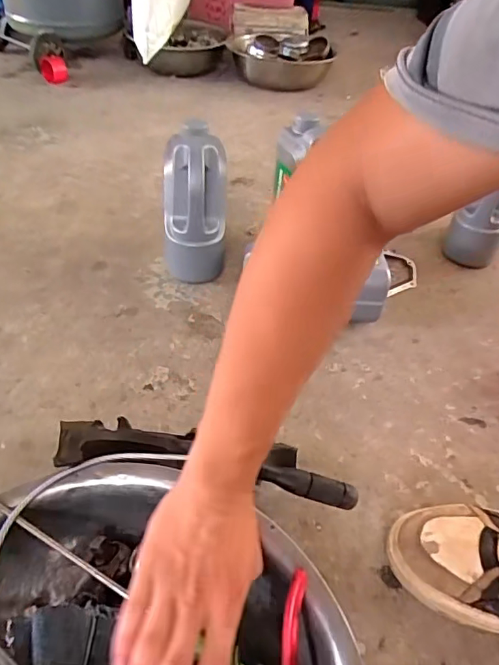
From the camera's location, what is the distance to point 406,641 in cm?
44.2

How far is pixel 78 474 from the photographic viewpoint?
1.385ft

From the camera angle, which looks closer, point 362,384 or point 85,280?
point 362,384

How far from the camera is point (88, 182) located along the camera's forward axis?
3.383 ft

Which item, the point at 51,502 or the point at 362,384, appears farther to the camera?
the point at 362,384

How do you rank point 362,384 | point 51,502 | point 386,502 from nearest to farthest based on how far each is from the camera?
point 51,502
point 386,502
point 362,384

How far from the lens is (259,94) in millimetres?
1579

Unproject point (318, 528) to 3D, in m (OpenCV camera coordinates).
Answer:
(0.073, 0.207, 0.514)

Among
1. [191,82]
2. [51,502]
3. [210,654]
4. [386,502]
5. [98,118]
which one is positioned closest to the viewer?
[210,654]

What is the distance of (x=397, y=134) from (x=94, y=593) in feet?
1.305

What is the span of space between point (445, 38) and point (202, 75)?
1.635m

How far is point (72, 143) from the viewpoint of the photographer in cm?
115.5

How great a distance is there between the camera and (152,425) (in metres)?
0.584

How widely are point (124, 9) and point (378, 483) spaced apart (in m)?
1.699

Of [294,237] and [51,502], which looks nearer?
[294,237]

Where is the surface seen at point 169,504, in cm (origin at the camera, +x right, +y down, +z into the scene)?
(-5.9, 12.7, 35.9)

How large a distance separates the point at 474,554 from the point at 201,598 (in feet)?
0.882

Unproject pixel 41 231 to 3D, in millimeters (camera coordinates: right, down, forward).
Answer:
(-370, -180, 869)

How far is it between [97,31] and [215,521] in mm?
1841

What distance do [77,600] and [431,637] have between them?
31.5 centimetres

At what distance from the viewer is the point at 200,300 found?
76.3cm

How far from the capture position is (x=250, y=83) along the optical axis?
156.5cm

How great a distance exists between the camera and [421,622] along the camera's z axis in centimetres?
45.3
